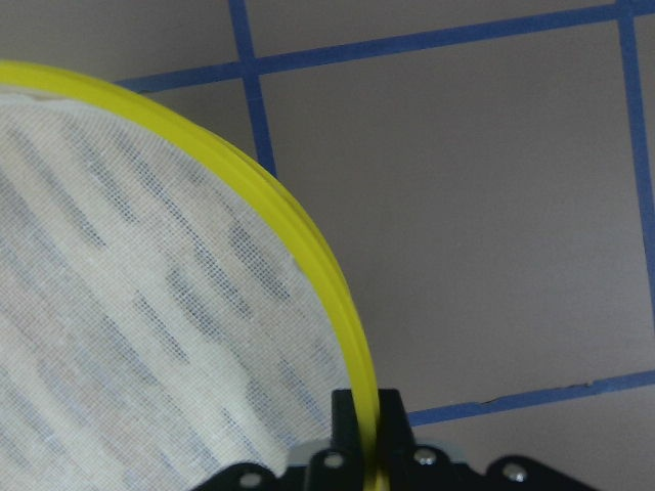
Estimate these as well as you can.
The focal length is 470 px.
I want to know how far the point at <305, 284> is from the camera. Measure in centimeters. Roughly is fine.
17

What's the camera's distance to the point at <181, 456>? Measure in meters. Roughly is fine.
0.19

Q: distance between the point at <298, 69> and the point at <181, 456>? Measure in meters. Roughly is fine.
0.22

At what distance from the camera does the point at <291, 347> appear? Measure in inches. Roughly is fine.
7

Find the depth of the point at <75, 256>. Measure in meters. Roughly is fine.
0.18

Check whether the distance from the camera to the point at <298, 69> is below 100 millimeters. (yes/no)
No.

